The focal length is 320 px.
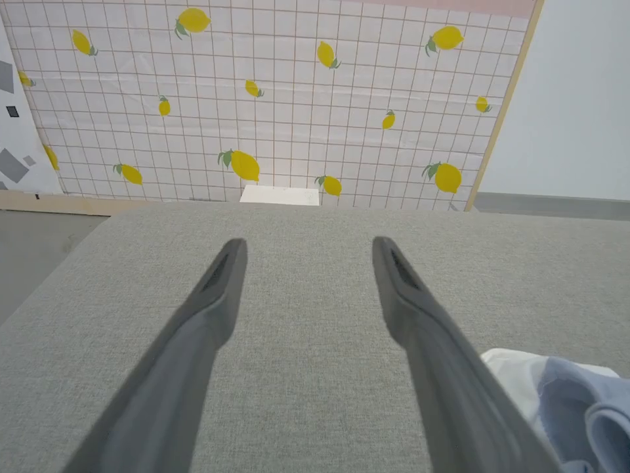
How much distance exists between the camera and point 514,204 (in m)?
1.15

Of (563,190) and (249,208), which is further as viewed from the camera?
(563,190)

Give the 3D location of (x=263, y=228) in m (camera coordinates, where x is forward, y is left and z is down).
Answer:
(0.369, 0.060, -0.010)

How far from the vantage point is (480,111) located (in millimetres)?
805

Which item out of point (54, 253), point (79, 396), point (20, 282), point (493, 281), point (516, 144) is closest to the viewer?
point (79, 396)

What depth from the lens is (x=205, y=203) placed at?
423 millimetres

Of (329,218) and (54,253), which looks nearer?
(329,218)

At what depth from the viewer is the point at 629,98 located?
3.134ft

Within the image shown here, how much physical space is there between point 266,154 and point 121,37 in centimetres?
42.2

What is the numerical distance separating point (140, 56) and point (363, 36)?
1.686 ft

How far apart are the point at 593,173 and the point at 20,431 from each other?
1.47 meters

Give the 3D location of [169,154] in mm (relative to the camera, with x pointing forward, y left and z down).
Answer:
(842, 394, -222)

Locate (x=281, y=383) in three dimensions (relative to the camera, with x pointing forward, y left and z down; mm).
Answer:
(221, 23, 99)

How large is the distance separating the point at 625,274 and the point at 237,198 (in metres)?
0.81

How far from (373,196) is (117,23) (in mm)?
753

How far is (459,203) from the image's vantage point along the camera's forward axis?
0.95 m

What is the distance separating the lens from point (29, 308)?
26.8 centimetres

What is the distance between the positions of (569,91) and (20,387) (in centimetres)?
130.3

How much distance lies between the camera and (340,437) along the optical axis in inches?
7.72

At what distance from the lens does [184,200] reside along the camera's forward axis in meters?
0.91

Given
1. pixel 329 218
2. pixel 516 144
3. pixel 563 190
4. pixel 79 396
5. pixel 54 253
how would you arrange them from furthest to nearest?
pixel 563 190
pixel 516 144
pixel 54 253
pixel 329 218
pixel 79 396

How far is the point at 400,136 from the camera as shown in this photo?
0.84m

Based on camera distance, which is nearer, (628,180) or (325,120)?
(325,120)
